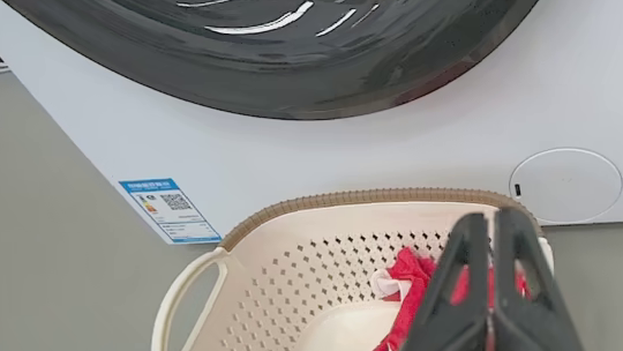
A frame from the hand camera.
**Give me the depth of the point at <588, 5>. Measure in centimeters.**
~36.8 cm

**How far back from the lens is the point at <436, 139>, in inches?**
~20.1 in

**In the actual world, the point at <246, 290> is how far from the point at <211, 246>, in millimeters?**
~229 mm

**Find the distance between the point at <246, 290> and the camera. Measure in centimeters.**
~55.6 cm

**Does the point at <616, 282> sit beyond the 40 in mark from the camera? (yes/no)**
no

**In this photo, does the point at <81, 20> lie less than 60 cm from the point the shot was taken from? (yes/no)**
yes

